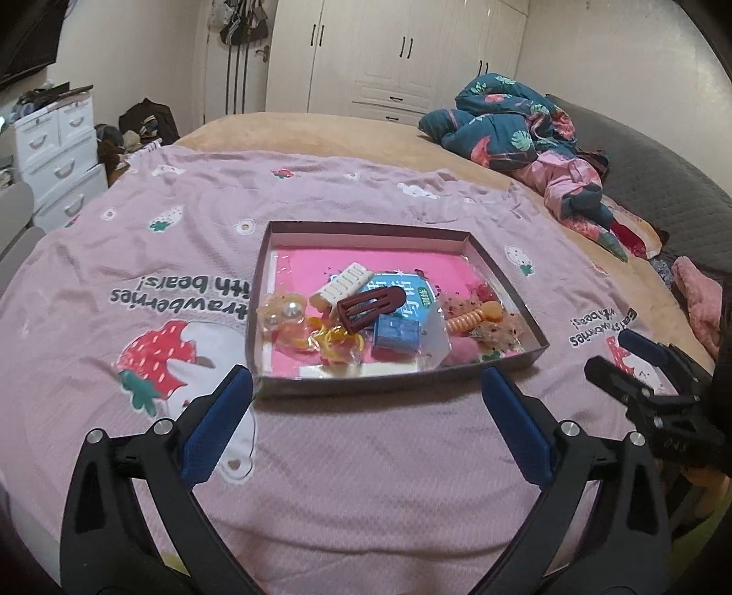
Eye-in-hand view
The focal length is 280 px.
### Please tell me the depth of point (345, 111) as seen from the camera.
88.4 in from the camera.

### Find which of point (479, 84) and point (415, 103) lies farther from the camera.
Probably point (415, 103).

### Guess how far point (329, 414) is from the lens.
Estimated at 8.4 in.

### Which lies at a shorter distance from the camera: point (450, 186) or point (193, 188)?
Point (193, 188) is closest.

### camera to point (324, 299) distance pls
Its depth is about 10.1 in.

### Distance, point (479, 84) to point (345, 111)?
The distance is about 60.1 in.

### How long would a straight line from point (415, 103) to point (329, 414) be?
That's roughly 111.2 in.

